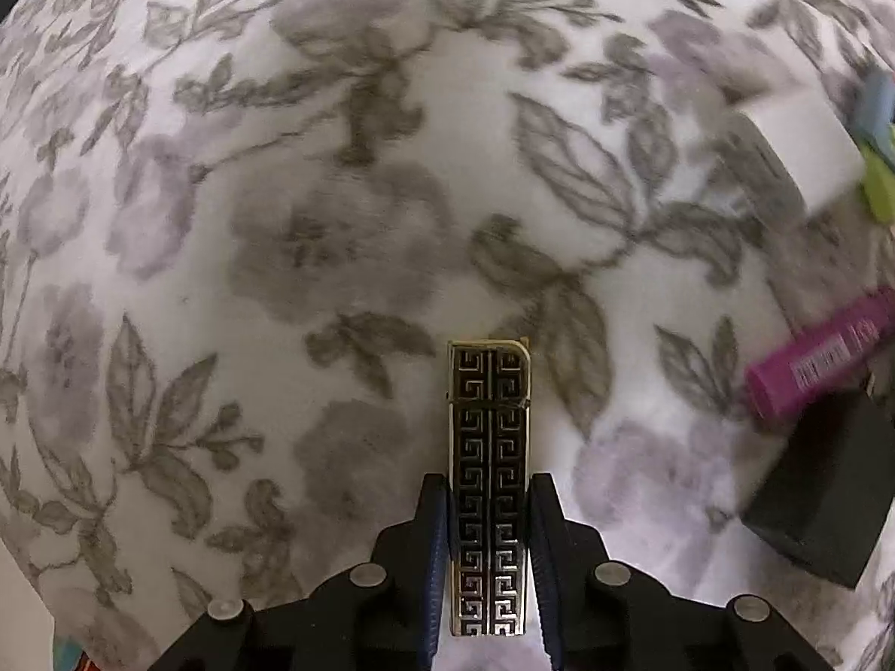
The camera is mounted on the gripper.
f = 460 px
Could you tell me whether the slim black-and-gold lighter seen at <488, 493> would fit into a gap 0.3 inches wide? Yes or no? no
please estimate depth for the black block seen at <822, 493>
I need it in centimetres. 10.0 centimetres
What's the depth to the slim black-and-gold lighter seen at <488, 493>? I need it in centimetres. 11.1 centimetres
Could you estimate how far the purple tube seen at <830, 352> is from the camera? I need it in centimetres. 12.1 centimetres
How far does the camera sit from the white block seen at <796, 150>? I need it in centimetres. 11.1 centimetres
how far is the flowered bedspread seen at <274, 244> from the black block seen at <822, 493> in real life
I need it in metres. 0.182 metres
